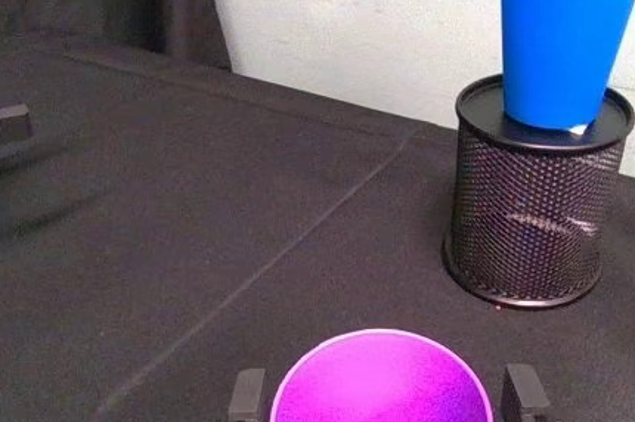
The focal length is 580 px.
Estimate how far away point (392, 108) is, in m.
0.855
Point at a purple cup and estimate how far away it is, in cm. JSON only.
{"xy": [384, 421], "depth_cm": 17.6}
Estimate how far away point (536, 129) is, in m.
0.270
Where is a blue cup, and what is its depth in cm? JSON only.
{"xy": [569, 21], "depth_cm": 23.4}
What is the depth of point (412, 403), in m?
0.172
